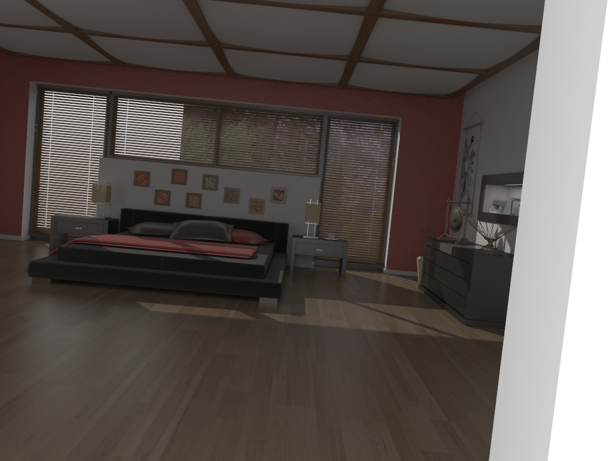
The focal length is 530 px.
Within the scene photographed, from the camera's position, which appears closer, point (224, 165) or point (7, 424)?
point (7, 424)

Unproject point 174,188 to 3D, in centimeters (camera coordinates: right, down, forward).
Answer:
(-174, -55, 698)

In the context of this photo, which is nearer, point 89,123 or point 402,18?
point 402,18

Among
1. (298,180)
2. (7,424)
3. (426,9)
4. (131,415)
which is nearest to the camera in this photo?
(7,424)

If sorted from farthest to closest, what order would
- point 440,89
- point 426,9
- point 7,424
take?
point 440,89 > point 426,9 > point 7,424

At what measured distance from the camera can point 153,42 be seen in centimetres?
542

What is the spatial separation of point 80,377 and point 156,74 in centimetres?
525

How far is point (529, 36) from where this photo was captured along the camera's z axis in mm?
4195

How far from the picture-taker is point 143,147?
720 centimetres

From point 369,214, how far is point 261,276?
2931mm

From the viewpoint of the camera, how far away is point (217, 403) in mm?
2424

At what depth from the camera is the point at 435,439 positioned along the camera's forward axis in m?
2.27

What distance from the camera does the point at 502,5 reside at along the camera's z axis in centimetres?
347

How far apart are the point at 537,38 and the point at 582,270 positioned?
410cm

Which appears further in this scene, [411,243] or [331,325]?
[411,243]

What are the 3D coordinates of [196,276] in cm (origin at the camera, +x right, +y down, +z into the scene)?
(-95, 40, 461)

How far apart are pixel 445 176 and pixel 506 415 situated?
648 centimetres

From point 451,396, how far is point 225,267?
252cm

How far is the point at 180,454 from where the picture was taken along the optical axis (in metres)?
1.95

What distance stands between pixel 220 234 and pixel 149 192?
1399mm

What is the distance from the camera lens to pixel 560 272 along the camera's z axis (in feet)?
2.54

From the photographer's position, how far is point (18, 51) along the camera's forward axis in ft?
21.5

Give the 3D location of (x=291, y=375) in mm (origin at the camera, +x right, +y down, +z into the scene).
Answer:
(-83, 786, 2888)
